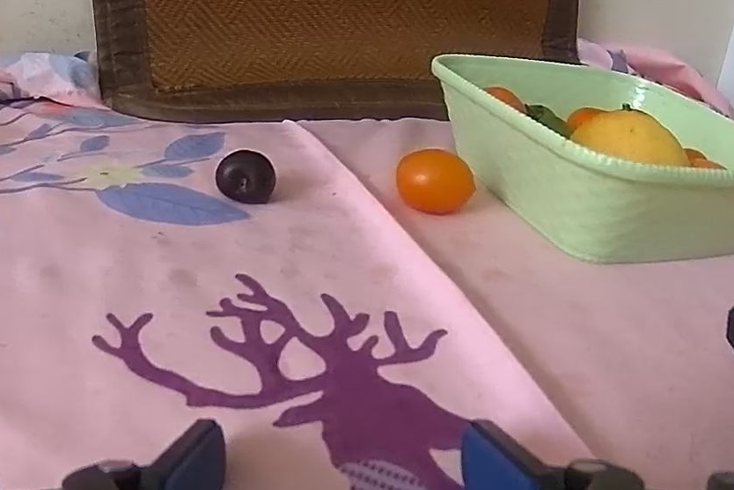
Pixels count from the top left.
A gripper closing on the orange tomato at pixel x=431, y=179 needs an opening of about 4 cm.
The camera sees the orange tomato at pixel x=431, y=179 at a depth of 29 cm.
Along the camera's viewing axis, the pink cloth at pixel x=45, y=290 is 21 cm out.
